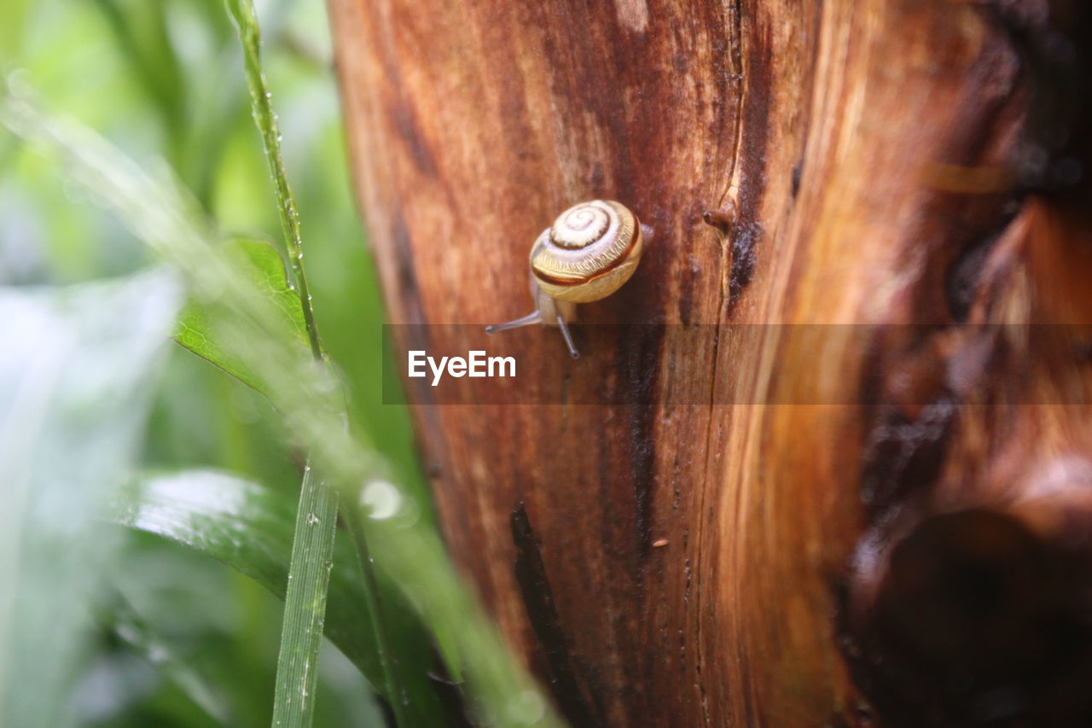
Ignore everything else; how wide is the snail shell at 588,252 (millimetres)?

I'd estimate 19 mm.

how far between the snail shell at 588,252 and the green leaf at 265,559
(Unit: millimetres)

Around 73 mm, point to point.

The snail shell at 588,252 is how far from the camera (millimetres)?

It's roughly 136 mm from the lens.

